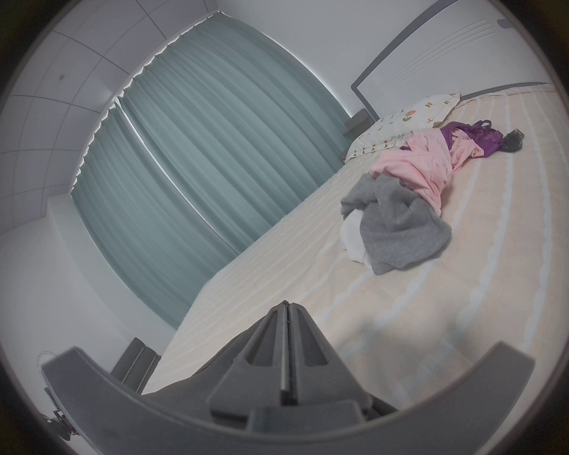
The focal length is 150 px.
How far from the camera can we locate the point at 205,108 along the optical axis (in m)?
1.075

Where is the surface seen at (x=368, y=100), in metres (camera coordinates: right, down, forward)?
(0.665, -1.004, 0.902)

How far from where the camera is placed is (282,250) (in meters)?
0.575

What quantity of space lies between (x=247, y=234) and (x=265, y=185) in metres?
0.469

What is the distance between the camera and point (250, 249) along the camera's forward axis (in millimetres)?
1003

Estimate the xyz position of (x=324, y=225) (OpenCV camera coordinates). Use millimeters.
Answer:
(130, -6, 482)

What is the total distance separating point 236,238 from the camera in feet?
4.608

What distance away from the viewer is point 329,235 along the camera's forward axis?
41.0 centimetres

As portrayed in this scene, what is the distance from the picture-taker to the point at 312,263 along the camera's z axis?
1.185 feet

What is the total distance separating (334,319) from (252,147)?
1.359m

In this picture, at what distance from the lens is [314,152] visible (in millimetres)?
1292

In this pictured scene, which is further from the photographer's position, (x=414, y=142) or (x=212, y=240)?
(x=212, y=240)

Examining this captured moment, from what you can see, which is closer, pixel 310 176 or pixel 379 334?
pixel 379 334

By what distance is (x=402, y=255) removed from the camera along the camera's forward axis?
0.553ft

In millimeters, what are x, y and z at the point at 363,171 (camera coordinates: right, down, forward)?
(361, -256, 631)

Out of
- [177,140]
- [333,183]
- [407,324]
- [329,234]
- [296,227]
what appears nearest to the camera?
[407,324]

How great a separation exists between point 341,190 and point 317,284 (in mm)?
490

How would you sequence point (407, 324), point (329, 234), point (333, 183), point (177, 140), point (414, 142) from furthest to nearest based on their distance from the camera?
point (177, 140) → point (333, 183) → point (329, 234) → point (414, 142) → point (407, 324)

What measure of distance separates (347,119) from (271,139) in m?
0.816

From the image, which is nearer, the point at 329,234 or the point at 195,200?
the point at 329,234

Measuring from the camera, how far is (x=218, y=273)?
3.736 feet

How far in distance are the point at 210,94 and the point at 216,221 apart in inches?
47.31

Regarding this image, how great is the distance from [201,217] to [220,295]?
3.047 feet
